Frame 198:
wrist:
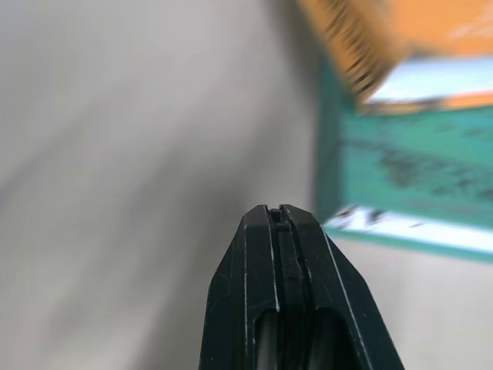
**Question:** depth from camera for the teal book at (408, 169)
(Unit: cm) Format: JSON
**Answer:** {"estimate_cm": 12.2}

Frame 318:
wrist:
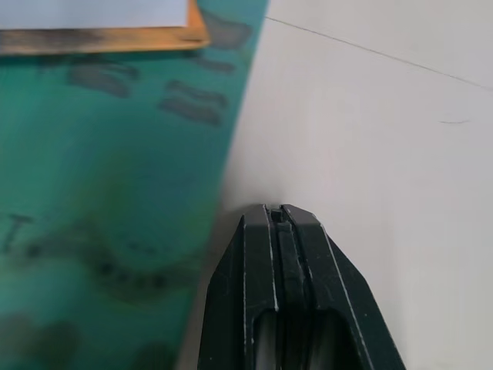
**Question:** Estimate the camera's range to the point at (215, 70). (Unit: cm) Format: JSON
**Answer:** {"estimate_cm": 10.8}

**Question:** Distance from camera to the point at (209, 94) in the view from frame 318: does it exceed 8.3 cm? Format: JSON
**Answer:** {"estimate": true}

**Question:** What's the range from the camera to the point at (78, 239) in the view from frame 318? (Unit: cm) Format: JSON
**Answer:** {"estimate_cm": 7.9}

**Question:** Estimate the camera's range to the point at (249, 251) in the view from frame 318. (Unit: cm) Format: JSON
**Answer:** {"estimate_cm": 6.7}

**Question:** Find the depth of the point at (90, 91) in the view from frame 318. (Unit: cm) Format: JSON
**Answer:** {"estimate_cm": 9.7}

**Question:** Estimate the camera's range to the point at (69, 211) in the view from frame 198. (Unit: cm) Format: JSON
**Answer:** {"estimate_cm": 12.6}

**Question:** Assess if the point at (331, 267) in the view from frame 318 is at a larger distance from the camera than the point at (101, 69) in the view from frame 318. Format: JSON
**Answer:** {"estimate": false}

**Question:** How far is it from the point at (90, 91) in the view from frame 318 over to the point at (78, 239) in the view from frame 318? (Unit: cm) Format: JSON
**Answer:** {"estimate_cm": 4.8}

